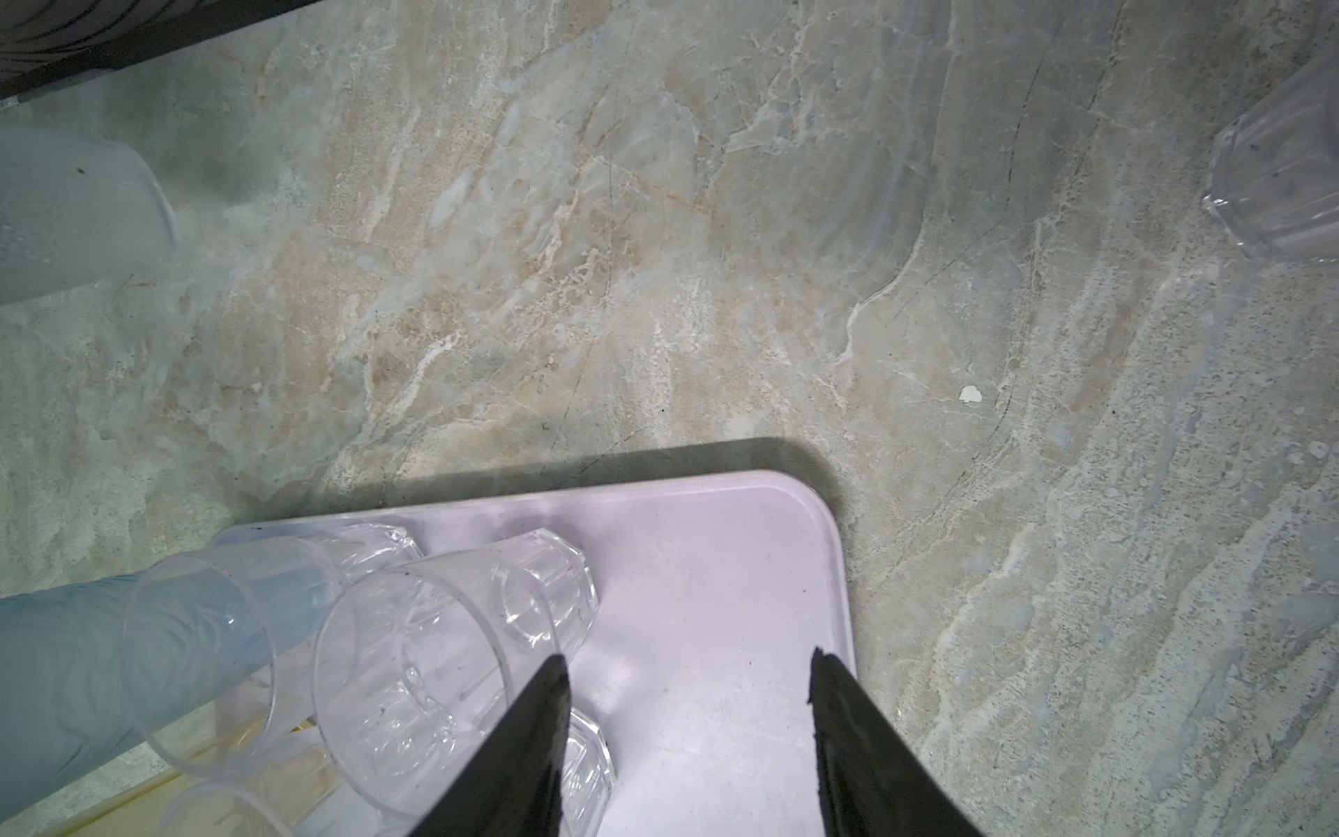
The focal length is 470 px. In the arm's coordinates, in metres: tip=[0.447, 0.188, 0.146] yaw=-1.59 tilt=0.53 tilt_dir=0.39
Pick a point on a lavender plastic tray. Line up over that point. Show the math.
Lavender plastic tray: at (713, 556)
Spot straight below the gripper: (747, 529)
Error right in the image ≈ -0.016 m
Error up in the image ≈ -0.012 m
Image right, in the arm's axes = (cos(yaw), sin(yaw)) = (cos(-1.59), sin(-1.59)) = (-0.019, -1.000)
Image up, in the arm's axes = (-sin(yaw), cos(yaw)) = (1.000, -0.019)
Move = error right × image right + error up × image up = -0.016 × (-0.019, -1.000) + (-0.012) × (1.000, -0.019) = (-0.012, 0.016) m
New position = tip + move = (0.447, 0.188) + (-0.012, 0.016) = (0.435, 0.204) m
Length of the move = √((-0.012)² + 0.016²) = 0.02000 m
Lined up to begin with (within 0.02 m)? 0.02000 ≥ 0.02, so no
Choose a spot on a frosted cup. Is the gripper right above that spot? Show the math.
Frosted cup: at (411, 730)
Spot straight below the gripper: (747, 529)
Error right in the image ≈ -0.129 m
Error up in the image ≈ -0.067 m
Image right, in the arm's axes = (cos(yaw), sin(yaw)) = (cos(-1.59), sin(-1.59)) = (-0.019, -1.000)
Image up, in the arm's axes = (-sin(yaw), cos(yaw)) = (1.000, -0.019)
Move = error right × image right + error up × image up = -0.129 × (-0.019, -1.000) + (-0.067) × (1.000, -0.019) = (-0.065, 0.130) m
New position = tip + move = (0.447, 0.188) + (-0.065, 0.130) = (0.382, 0.318) m
Length of the move = √((-0.065)² + 0.130²) = 0.145 m
Lined up (within 0.02 m)? 0.145 ≥ 0.02, so no
